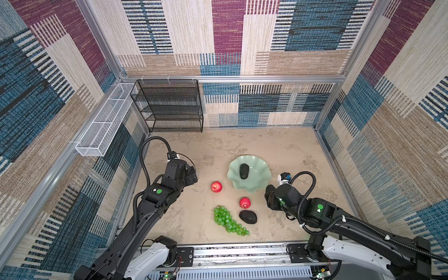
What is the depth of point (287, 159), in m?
1.07
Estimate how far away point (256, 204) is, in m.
0.87
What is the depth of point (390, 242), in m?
0.44
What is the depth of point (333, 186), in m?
0.95
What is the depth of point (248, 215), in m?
0.81
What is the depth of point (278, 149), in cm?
111.9
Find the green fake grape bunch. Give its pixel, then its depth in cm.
(222, 217), 81.1 cm
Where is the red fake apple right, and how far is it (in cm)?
(245, 203), 84.4 cm
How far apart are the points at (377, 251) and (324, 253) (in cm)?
19.8
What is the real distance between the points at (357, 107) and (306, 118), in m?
0.36
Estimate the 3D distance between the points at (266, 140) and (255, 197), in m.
0.44
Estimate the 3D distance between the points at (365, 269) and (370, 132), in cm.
56.8
